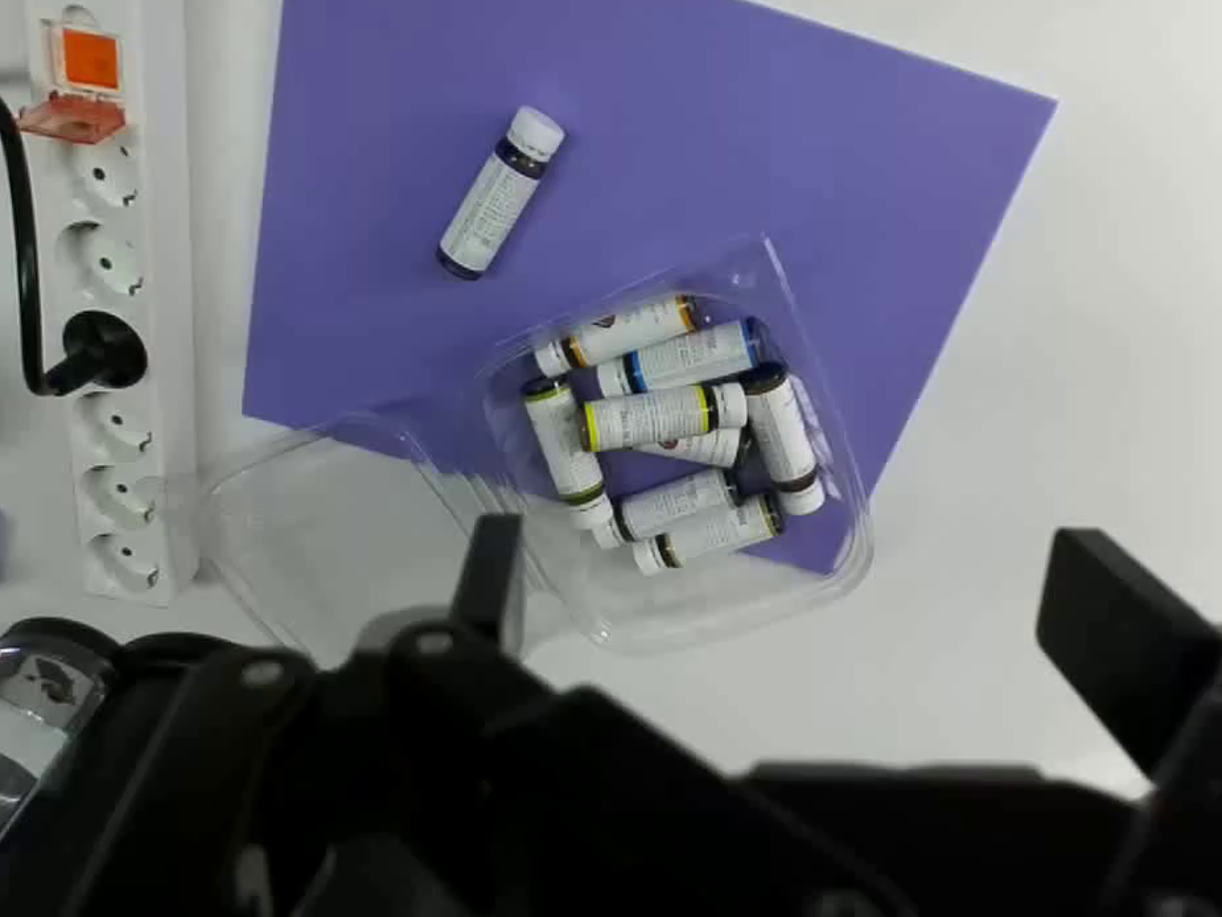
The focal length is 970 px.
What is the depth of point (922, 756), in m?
0.602
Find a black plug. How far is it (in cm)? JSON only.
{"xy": [106, 353], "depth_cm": 44.9}
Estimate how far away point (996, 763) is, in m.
0.598
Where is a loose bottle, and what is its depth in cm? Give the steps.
Position in the image: (498, 197)
Edge pixels: (454, 273), (545, 115)
Span in pixels = sqrt((545 - 454)^2 + (273 - 115)^2) = 182 px
Actual span: about 8.2 cm
Depth = focal length * actual span / span in pixels = 970 * 8.2 / 182 = 43.7 cm
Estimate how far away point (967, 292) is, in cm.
45.6
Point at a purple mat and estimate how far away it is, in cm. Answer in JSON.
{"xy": [390, 45], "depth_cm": 41.8}
